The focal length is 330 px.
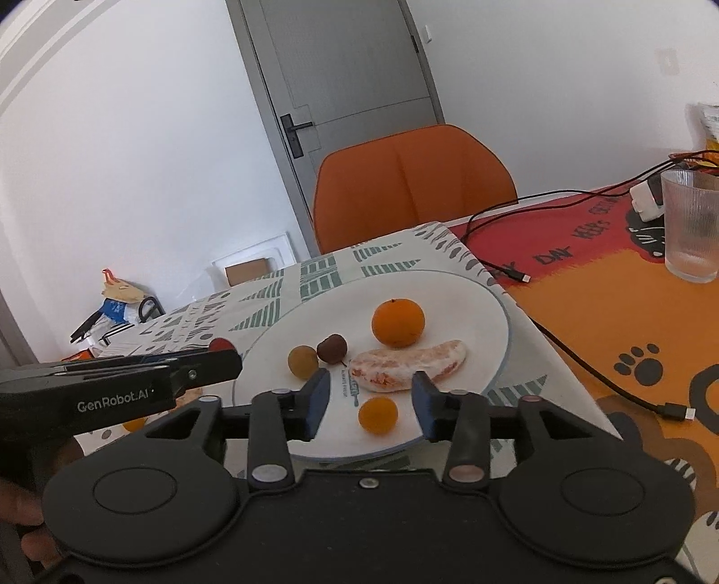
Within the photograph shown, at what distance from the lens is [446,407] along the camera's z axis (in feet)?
0.313

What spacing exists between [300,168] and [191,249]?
75.6 centimetres

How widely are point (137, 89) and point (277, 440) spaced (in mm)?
2080

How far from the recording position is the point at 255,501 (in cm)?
4.8

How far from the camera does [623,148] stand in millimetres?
543

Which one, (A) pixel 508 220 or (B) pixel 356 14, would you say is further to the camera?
(B) pixel 356 14

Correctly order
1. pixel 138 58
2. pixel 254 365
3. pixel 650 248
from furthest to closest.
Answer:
pixel 138 58, pixel 650 248, pixel 254 365

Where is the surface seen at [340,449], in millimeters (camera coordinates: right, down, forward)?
(-17, 87, 178)

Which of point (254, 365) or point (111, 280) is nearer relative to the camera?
point (254, 365)

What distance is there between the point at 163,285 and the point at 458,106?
186.5cm

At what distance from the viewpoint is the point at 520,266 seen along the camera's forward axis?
35.0 cm

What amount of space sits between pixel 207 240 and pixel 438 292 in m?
1.711

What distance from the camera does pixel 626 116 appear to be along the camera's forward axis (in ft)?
1.592

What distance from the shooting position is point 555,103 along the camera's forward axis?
712 millimetres

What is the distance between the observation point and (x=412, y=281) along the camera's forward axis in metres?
0.305

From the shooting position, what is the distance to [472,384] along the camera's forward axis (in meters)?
0.187

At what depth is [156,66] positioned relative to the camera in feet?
3.958

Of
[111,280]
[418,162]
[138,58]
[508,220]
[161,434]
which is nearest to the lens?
[161,434]

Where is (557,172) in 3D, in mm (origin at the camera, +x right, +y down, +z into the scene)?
(567, -377, 851)

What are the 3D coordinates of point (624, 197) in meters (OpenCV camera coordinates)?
(0.440, -0.172, 0.438)

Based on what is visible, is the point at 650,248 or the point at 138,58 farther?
the point at 138,58

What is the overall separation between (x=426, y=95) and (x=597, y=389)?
5.649 feet

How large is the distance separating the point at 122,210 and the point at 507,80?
2004 millimetres
